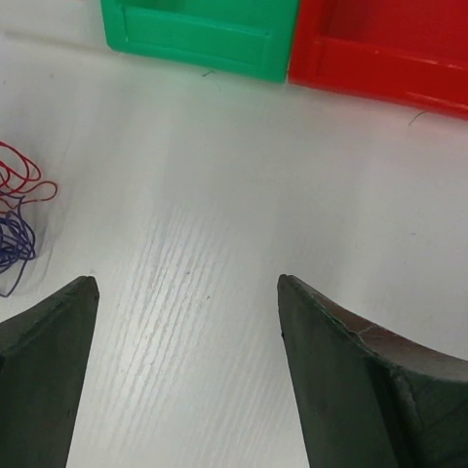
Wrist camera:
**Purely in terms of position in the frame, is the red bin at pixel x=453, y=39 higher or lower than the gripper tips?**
Higher

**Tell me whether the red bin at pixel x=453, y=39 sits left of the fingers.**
Nope

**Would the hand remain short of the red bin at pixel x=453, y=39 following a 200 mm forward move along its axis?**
Nope

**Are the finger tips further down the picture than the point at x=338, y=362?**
Nope

